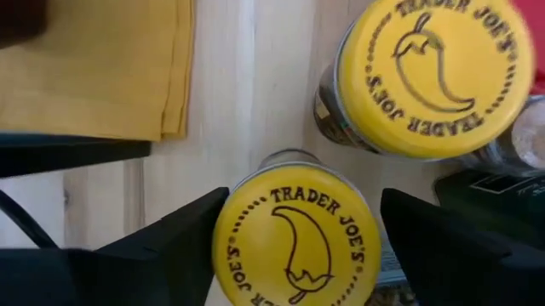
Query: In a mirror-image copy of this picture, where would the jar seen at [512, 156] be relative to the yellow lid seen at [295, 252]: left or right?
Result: Left.
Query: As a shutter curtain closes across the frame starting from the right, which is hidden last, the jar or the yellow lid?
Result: The yellow lid.
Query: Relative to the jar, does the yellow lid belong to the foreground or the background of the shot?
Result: The foreground.
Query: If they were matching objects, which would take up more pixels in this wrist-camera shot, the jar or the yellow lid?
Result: The yellow lid.
